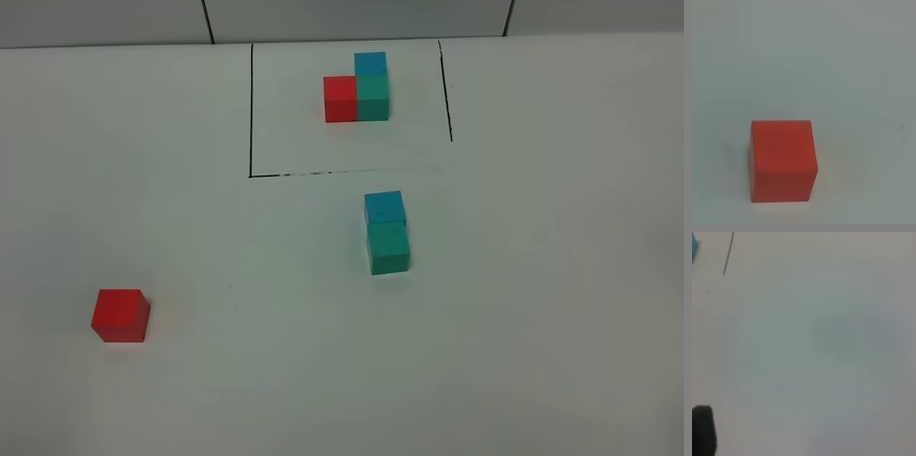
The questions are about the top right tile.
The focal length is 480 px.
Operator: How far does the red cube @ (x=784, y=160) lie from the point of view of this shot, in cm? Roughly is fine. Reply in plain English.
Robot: In camera coordinates, the red cube @ (x=784, y=160) has a depth of 32 cm.
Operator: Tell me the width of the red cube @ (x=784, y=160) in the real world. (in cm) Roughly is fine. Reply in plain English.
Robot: To fit around the red cube @ (x=784, y=160), the fingers should spread 5 cm.
